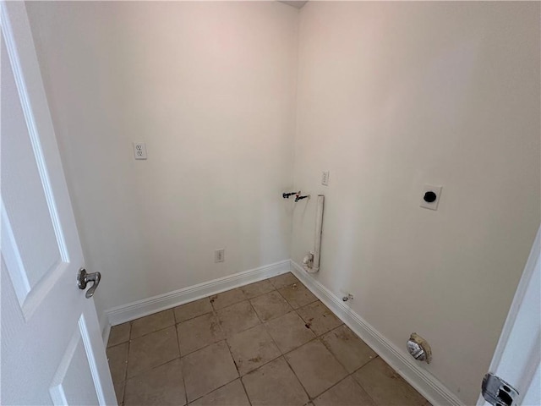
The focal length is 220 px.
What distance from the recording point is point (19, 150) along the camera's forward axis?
47 centimetres

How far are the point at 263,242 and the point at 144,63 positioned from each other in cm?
164

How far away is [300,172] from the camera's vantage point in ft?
6.61

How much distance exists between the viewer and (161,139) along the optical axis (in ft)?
4.95

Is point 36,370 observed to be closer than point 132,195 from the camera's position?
Yes

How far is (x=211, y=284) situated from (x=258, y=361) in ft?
2.57

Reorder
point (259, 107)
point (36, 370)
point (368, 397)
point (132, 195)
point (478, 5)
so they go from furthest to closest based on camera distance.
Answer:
point (259, 107) → point (132, 195) → point (368, 397) → point (478, 5) → point (36, 370)

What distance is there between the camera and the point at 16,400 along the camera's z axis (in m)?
0.37

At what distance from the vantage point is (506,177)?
855 mm

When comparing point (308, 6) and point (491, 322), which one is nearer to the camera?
point (491, 322)

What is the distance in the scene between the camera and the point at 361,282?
5.11 ft

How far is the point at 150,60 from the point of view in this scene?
138 cm

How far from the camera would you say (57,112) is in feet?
3.97

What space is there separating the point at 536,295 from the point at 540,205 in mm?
708

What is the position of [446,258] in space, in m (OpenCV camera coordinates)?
(0.86, 0.27, 1.07)

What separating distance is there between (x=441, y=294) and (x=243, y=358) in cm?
122

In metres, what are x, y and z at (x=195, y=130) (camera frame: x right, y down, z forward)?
(-0.54, -0.52, 1.60)

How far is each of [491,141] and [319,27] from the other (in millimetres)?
1372

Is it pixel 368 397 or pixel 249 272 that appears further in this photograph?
pixel 249 272

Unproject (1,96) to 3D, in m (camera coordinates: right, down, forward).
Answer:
(-0.52, -0.21, 0.42)

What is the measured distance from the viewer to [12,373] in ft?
1.21

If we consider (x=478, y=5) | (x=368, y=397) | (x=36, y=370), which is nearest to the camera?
(x=36, y=370)

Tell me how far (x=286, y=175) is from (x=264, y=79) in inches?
32.4
